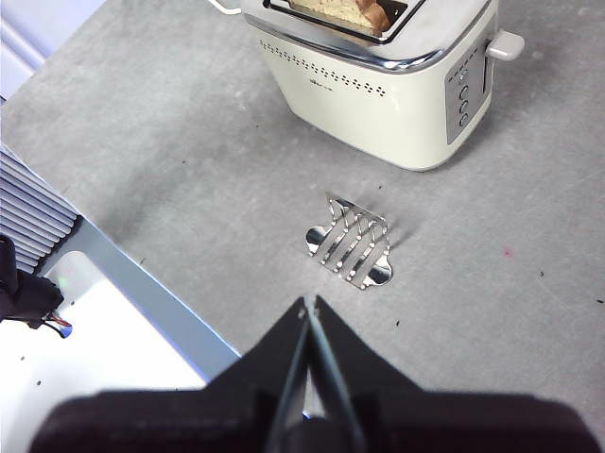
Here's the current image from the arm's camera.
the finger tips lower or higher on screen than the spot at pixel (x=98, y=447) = Higher
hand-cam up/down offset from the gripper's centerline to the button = Up by 0.042 metres
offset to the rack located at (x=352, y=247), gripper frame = Right by 0.048 metres, down by 0.129 metres, forward by 0.342 metres
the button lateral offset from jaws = Right by 0.146 metres
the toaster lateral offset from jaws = Right by 0.058 metres
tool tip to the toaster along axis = 0.282 metres
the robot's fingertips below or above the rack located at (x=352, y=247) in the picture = Below
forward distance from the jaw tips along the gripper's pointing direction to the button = 0.321 metres
